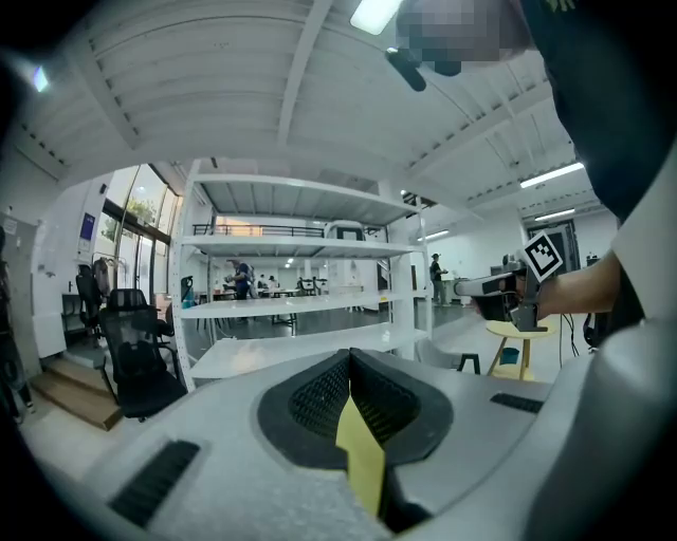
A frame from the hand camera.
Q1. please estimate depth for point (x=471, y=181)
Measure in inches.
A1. ~90.7 in

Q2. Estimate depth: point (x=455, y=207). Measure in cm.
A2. ~287.2 cm

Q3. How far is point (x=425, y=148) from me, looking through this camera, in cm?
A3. ~176.8 cm

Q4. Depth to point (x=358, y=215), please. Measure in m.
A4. ~1.629 m

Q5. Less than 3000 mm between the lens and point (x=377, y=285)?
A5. no

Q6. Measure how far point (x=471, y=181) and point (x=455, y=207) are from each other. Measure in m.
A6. ~0.665 m

